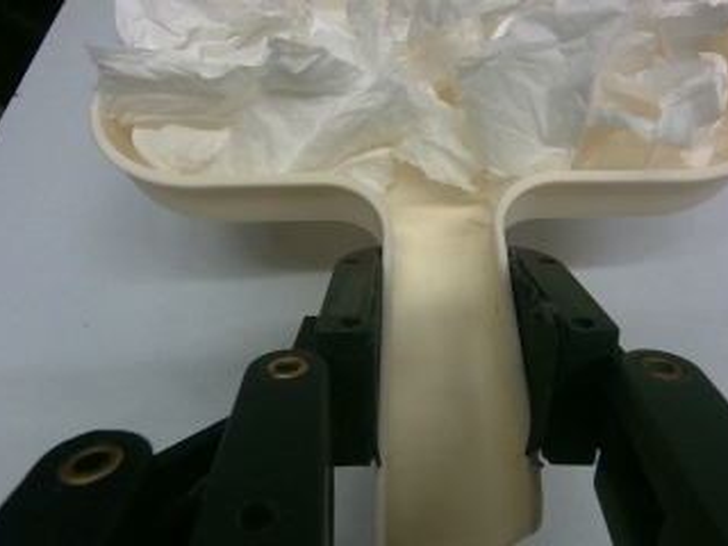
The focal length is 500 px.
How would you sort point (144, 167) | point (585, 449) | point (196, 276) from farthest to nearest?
point (196, 276), point (144, 167), point (585, 449)

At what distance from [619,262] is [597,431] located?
0.11m

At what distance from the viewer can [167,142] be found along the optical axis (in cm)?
12.0

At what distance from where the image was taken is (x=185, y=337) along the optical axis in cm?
16.3

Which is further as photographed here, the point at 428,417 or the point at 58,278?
the point at 58,278

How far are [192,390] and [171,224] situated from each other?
71mm

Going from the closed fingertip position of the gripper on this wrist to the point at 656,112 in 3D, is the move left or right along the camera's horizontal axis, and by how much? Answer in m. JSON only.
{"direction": "right", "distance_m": 0.052}

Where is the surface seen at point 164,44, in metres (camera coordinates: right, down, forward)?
(-0.052, -0.060, 0.133)

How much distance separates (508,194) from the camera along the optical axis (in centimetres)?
9.7

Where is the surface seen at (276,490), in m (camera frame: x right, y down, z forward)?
(-0.009, 0.022, 0.051)

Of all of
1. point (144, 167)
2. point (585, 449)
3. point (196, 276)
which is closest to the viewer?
point (585, 449)

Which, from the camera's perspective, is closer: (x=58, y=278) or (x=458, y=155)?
(x=458, y=155)

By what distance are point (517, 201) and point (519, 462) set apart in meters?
0.05

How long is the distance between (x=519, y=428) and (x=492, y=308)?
23mm

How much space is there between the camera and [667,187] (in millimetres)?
96

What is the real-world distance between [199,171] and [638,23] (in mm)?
115

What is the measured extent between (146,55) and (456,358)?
94mm

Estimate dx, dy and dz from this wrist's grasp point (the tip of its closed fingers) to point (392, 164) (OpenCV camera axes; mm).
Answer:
(-11, -33, 5)

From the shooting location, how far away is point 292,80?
0.388ft

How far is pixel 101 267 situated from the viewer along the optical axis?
0.18m

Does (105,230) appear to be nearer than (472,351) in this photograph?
No

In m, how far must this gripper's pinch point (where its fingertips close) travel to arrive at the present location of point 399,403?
0.03

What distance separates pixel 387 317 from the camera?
3.55 inches

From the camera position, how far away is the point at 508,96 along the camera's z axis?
0.11 metres

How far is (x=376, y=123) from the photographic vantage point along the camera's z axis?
0.12m

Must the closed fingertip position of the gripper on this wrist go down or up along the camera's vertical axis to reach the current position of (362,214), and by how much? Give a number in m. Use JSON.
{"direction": "up", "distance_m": 0.020}

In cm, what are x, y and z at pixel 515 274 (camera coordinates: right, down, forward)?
(2.8, 0.0, 8.8)
